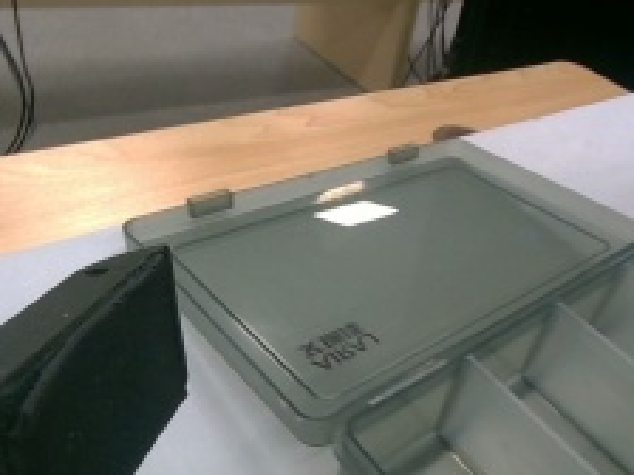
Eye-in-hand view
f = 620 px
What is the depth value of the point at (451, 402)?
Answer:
193 mm.
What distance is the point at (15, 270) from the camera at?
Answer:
254 mm.
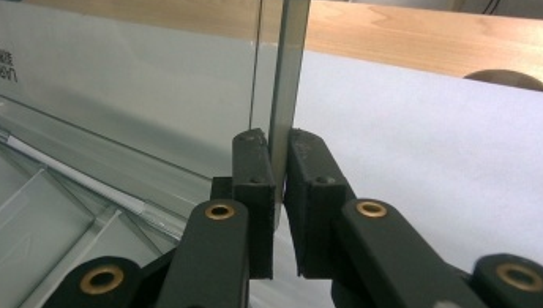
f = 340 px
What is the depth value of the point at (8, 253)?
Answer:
132 mm.
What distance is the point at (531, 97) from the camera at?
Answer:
178 mm.
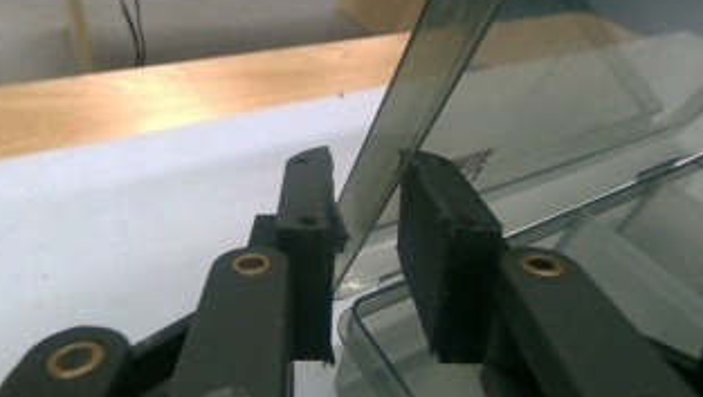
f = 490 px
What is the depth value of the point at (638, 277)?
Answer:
161 mm.
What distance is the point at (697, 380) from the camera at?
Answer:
65 mm.
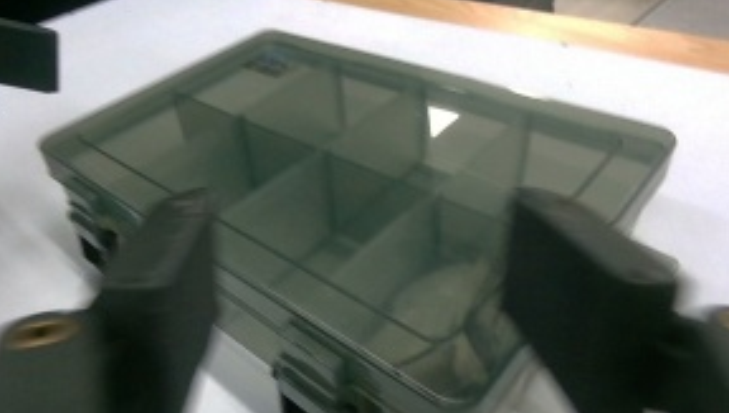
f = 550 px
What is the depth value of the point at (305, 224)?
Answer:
209 mm.
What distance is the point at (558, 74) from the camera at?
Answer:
329 mm.
